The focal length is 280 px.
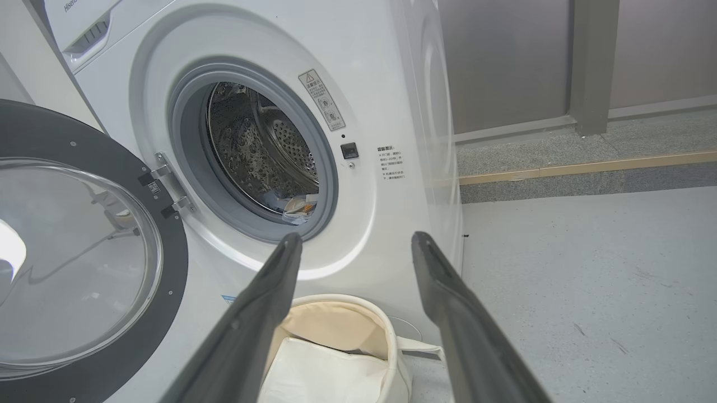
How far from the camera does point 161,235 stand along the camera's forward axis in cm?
52.6

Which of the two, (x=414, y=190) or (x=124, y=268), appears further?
(x=124, y=268)

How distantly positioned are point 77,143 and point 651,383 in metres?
1.031

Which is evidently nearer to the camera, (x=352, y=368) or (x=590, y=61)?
(x=352, y=368)

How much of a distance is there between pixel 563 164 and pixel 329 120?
0.874 metres

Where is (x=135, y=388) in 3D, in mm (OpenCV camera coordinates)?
(-615, 528, 747)

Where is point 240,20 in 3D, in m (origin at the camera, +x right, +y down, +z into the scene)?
(-0.146, -0.232, 0.347)

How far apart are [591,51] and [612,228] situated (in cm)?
56.9

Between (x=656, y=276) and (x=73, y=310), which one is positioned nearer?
(x=73, y=310)

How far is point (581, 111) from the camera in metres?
0.954

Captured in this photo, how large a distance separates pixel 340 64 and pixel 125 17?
34.9cm

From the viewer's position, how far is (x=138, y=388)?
29.26 inches

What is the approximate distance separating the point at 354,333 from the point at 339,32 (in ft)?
1.652

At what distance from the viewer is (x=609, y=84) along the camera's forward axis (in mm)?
877

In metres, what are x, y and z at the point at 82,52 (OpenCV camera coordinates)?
(-0.474, -0.260, 0.455)

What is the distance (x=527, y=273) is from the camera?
70.5 centimetres

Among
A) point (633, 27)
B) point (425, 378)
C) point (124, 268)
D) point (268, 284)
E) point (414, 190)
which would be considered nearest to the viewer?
point (268, 284)

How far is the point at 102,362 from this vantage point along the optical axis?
1.381 feet

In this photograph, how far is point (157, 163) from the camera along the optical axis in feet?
1.812

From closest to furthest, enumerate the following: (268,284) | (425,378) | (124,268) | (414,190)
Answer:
(268,284) < (414,190) < (124,268) < (425,378)

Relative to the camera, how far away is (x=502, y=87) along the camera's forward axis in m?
1.071

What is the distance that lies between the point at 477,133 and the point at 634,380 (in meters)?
0.949

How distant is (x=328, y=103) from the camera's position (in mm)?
368
